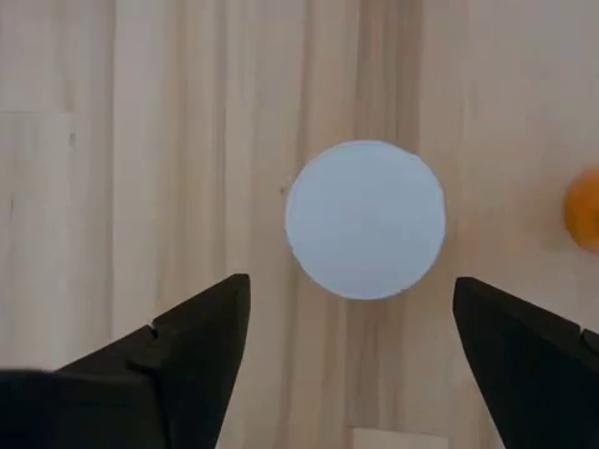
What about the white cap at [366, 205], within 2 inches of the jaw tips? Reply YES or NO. YES
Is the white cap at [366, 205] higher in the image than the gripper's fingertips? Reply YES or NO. YES
